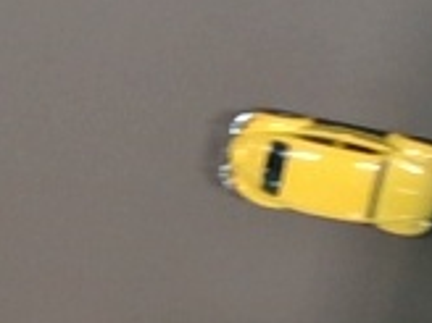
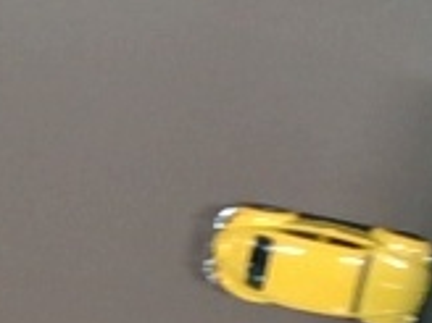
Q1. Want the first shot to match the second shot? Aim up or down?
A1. Up

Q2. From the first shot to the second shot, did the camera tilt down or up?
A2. Up

